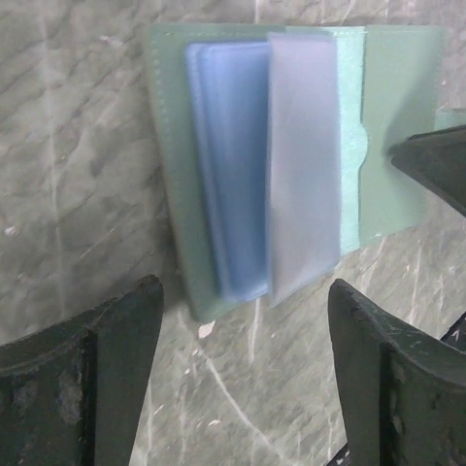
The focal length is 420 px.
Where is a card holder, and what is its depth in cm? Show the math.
Location: (228, 65)
Endpoints: (227, 43), (227, 299)
Apparent size = 299 − 43 = 256 px
Actual size ≈ 9.7 cm
Depth = focal length × actual size ÷ apparent size = 420 × 9.7 ÷ 256 = 15.9 cm
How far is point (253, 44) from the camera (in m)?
0.15
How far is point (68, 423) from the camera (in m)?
0.08
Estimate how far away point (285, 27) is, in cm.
16.4
